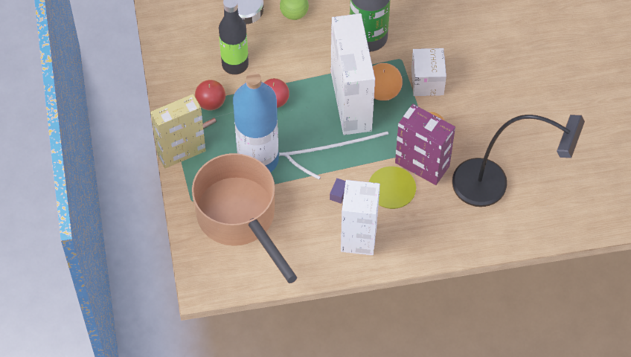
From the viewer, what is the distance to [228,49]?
3485 mm

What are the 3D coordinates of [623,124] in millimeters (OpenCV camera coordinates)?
(671, -117, 3504)

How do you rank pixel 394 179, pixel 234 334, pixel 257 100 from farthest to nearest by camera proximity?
pixel 234 334 → pixel 394 179 → pixel 257 100

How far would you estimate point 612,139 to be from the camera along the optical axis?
3.48 m

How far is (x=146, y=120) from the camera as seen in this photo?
14.062 feet

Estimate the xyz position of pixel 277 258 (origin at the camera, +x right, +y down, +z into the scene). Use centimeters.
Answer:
(-7.5, 15.9, 321.0)

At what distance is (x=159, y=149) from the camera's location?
11.154 ft

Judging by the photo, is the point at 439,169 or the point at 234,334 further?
the point at 234,334

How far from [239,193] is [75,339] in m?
0.79

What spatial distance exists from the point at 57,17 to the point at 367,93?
71.7 centimetres

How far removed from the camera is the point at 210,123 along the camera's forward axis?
349.3cm

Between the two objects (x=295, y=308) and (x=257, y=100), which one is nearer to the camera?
(x=257, y=100)

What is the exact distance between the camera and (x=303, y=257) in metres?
3.34

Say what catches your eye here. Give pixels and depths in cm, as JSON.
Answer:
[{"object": "pot", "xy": [237, 204], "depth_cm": 339.9}, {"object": "coaster", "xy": [394, 187], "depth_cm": 342.0}]

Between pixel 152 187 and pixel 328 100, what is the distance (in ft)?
2.67

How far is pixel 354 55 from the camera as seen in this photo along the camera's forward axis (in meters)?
3.34

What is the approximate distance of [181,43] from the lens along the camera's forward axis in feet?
11.84

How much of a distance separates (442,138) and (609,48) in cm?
54.7
